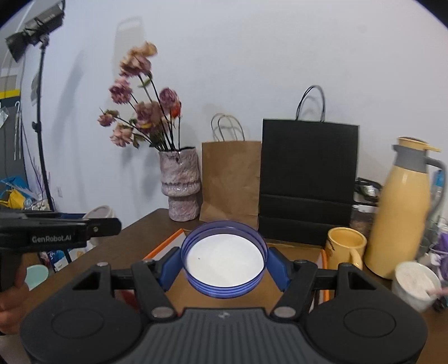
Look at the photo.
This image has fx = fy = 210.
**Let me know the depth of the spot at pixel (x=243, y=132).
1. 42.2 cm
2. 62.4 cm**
2

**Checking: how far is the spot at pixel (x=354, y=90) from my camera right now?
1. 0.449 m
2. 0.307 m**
1

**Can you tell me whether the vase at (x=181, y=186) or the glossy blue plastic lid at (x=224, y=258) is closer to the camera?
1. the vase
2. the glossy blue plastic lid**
2

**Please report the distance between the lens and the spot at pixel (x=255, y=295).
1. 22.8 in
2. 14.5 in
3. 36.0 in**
2

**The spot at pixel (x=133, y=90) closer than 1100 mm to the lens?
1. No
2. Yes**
2

